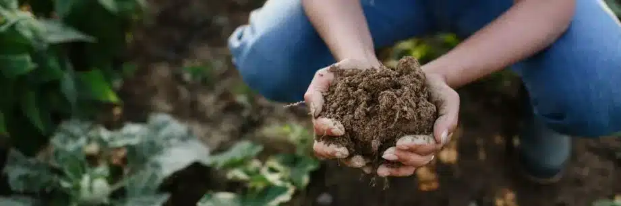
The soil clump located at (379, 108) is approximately 5.7 in in width.
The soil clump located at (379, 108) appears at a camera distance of 42.2 in.
